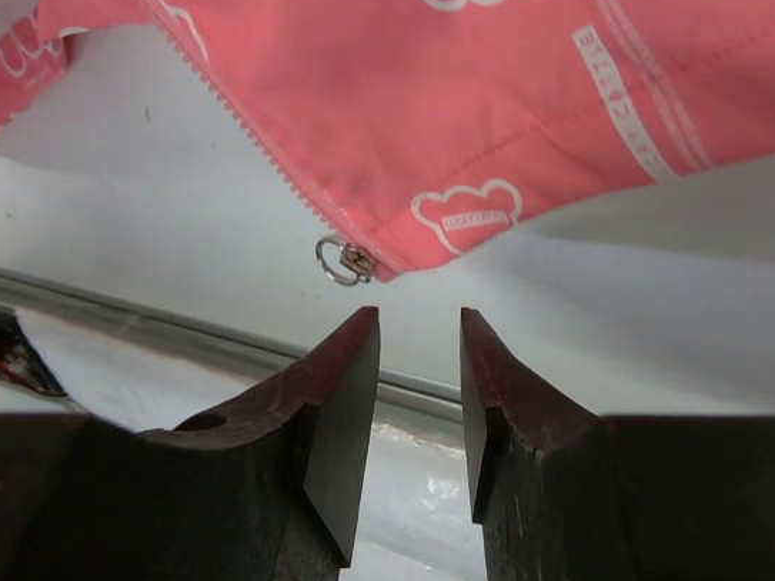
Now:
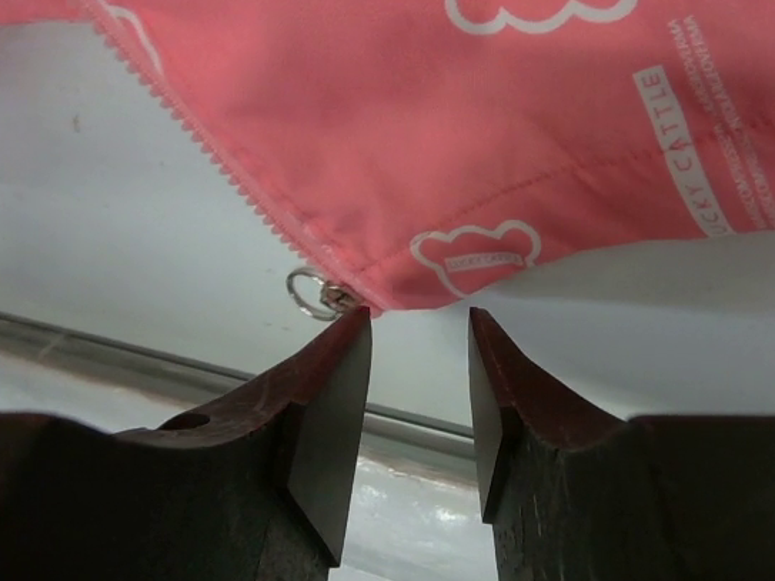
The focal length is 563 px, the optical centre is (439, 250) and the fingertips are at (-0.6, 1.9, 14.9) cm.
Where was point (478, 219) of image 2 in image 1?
[466, 179]
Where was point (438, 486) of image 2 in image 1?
[456, 453]
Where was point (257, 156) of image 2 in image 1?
[282, 127]
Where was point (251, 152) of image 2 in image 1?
[278, 124]
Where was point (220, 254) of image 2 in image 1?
[260, 226]
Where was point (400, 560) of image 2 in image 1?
[429, 537]
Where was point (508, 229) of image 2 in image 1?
[492, 187]
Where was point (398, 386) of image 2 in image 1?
[417, 350]
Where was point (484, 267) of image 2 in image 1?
[476, 225]
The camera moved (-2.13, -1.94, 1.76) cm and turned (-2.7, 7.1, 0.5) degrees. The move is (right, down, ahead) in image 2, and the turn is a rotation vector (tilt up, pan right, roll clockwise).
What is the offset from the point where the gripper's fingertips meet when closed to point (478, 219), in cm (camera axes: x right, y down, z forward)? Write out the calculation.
Match in image 1: (466, 179)
Lens distortion: small
Without the rotation = (466, 179) rotated by (2.7, -7.1, -0.5) degrees = (395, 152)
Disparity in x = 395 - 478 = -83 px
Pixels from centre = 395 - 439 = -44 px
Depth = (focal length · move right - pixels from centre · move ahead) / disparity = (563 · (-2.13) - (-44) · 1.76) / (-83) = (-1199.19 - (-77.44)) / (-83) = -1121.75 / (-83) = 13.5 cm
Right of the camera = (x - centre x) · depth / focal length = (478 - 439) · 13.5 / 563 = 0.9 cm
Down from the camera = (y - centre y) · depth / focal length = (219 - 250) · 13.5 / 563 = -0.7 cm
Offset = (right, down, depth) - fingertips = (0.9, -0.7, 13.5) - (-0.6, 1.9, 14.9) = (1.5, -2.6, -1.4) cm
Between the fingers? no
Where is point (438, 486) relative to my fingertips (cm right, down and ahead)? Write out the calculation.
Match in image 1: (456, 453)
Lens distortion: small
Without the rotation = (456, 453) rotated by (2.7, -7.1, -0.5) degrees = (388, 424)
Disparity in y = 424 - 486 = -62 px
Pixels from centre = 424 - 250 = 174 px
Depth = (focal length · move down - pixels from centre · move ahead) / disparity = (563 · (-1.94) - 174 · 1.76) / (-62) = (-1092.22 - 306.24) / (-62) = -1398.46 / (-62) = 22.6 cm
Right of the camera = (x - centre x) · depth / focal length = (438 - 439) · 22.6 / 563 = 0.0 cm
Down from the camera = (y - centre y) · depth / focal length = (486 - 250) · 22.6 / 563 = 9.5 cm
Offset = (right, down, depth) - fingertips = (0.0, 9.5, 22.6) - (-0.6, 1.9, 14.9) = (0.6, 7.6, 7.7) cm
Between the fingers? no
